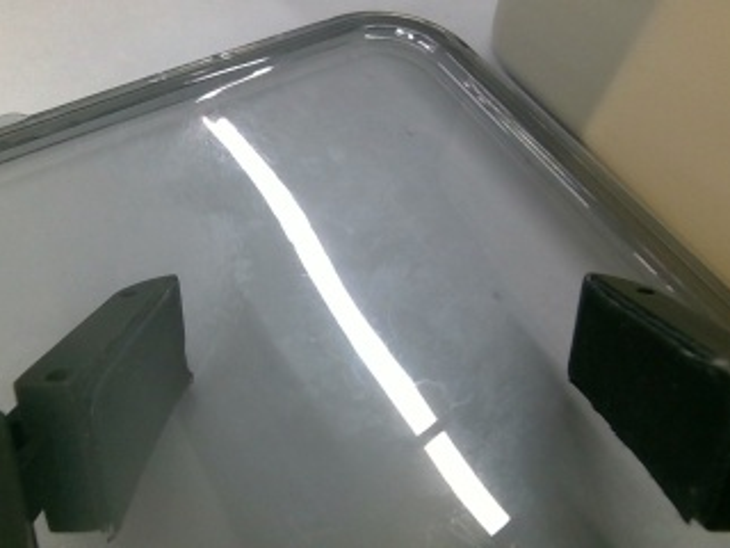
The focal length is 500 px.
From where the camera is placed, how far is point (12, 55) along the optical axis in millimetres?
147

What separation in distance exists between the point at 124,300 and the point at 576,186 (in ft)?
0.372

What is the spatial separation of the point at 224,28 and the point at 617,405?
6.07 inches

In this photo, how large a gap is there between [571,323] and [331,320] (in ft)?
0.181

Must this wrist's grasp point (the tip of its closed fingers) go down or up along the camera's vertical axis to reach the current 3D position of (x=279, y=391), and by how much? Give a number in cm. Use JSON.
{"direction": "down", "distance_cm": 1.8}

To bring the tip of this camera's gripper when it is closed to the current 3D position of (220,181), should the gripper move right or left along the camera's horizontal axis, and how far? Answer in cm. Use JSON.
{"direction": "left", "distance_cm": 4.0}

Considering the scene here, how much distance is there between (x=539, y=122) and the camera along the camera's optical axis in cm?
14.3

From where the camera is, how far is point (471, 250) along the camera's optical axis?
0.406 ft

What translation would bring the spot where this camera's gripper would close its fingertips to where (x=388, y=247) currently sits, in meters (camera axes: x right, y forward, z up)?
(0.004, 0.009, 0.013)

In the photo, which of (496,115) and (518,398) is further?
(496,115)

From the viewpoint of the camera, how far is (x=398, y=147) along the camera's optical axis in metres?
0.138

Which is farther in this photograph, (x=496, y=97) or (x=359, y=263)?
(x=496, y=97)

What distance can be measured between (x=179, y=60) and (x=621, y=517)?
164mm

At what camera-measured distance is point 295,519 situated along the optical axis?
0.300 feet

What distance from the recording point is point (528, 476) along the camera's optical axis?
99mm

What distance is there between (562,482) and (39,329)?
11.4 cm

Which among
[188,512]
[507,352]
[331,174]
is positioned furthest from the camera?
[331,174]

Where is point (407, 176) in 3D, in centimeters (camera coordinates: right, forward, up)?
(1.1, 13.3, 2.6)

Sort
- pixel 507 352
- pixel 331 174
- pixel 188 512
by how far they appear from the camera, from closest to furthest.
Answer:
pixel 188 512, pixel 507 352, pixel 331 174

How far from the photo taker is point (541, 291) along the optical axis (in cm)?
12.0

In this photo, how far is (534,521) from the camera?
95 mm

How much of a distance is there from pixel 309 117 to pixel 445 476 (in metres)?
0.100

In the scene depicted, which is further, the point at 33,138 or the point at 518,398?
the point at 33,138

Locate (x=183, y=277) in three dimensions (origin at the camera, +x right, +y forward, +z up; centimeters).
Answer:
(-4.3, 11.4, -0.1)

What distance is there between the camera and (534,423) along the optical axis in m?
0.104

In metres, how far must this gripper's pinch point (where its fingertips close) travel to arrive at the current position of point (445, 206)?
0.035

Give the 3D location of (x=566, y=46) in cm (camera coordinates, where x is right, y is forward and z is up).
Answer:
(5.2, 13.0, 5.8)
